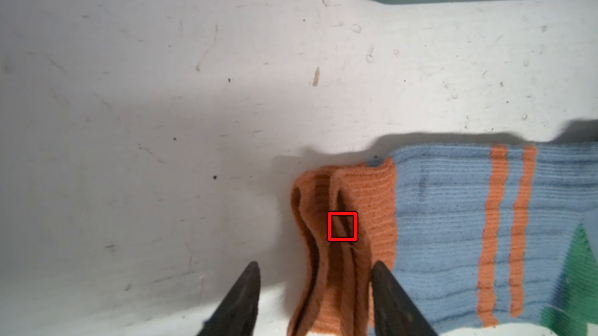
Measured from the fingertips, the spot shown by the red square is 2.3 cm away.
